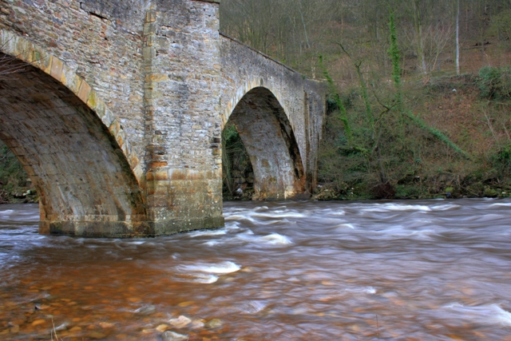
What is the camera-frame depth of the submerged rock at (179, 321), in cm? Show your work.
Edges: (171, 325), (190, 318)
Physical size parallel to the image plane ≈ 15.9 cm
Size in the image = √((190 - 171)² + (325 - 318)²) = 20 px
Focal length ≈ 480 px
Distance from the camera = focal length · physical size / size in the image = 480 · 15.9 / 20 = 381.6 cm
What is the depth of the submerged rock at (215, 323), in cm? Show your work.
Edges: (205, 325), (222, 321)
Physical size parallel to the image plane ≈ 13.8 cm
Size in the image = √((222 - 205)² + (325 - 321)²) = 17 px
Distance from the camera = focal length · physical size / size in the image = 480 · 13.8 / 17 = 389.6 cm
